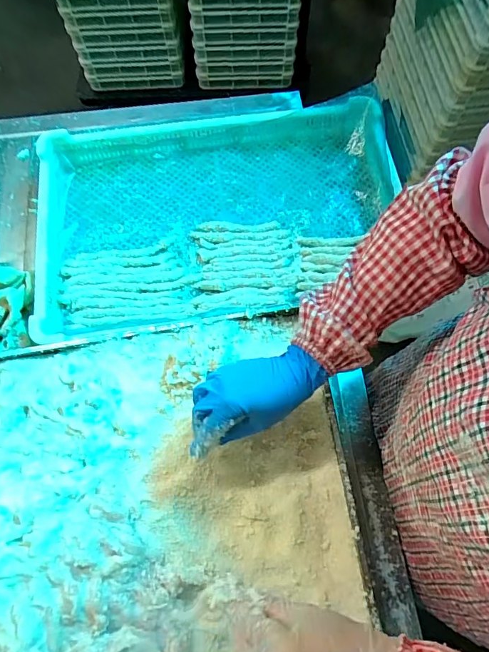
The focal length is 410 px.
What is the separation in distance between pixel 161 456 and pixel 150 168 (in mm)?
543

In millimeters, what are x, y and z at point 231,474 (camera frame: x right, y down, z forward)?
(-14, 176, 472)

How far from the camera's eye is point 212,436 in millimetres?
407

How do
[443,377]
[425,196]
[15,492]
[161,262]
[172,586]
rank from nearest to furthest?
[443,377] → [425,196] → [172,586] → [15,492] → [161,262]

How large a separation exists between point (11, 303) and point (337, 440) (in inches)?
20.17

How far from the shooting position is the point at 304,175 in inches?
29.50

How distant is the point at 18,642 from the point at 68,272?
1.604ft

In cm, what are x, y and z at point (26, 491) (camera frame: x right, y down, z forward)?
(-24.2, 18.6, 45.7)

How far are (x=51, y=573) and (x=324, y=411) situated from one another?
340 millimetres

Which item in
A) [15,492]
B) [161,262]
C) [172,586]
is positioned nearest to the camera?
[172,586]

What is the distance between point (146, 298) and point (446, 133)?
0.532 m

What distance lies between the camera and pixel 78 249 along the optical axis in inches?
27.45

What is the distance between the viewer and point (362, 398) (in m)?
0.569

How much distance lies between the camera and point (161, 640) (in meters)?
0.401

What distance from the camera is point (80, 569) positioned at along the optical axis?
0.409 metres

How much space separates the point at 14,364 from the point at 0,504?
18.3cm

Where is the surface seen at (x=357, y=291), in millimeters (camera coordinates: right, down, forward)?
(113, -33, 400)

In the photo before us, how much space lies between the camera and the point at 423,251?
14.89 inches

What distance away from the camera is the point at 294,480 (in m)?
0.462

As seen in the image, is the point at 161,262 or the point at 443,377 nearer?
the point at 443,377

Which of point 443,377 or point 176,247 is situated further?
point 176,247

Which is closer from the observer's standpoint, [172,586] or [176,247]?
[172,586]

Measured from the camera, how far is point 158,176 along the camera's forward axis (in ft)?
2.516
